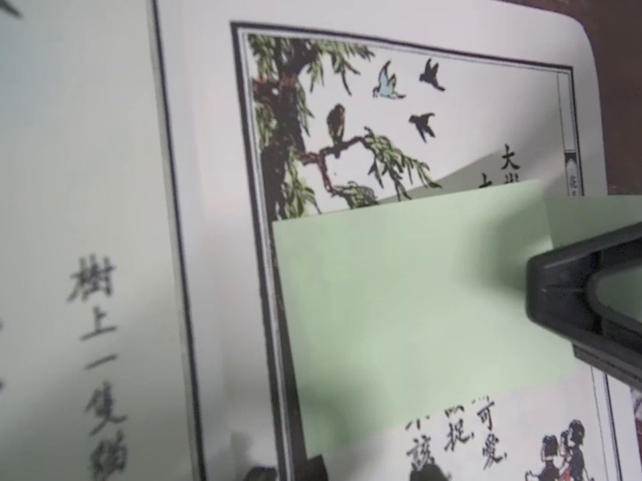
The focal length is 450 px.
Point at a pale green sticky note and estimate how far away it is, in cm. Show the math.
Position in the image: (403, 281)
Edges: (406, 202), (441, 408)
Span in pixels = √((441 - 406)² + (408 - 202)²) = 209 px
Real span ≈ 5.5 cm
Distance = focal length × real span / span in pixels = 450 × 5.5 / 209 = 11.8 cm
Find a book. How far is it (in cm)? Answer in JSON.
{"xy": [32, 105], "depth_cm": 8.0}
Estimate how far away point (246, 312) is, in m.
0.102
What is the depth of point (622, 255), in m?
0.106
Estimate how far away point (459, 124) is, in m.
0.139
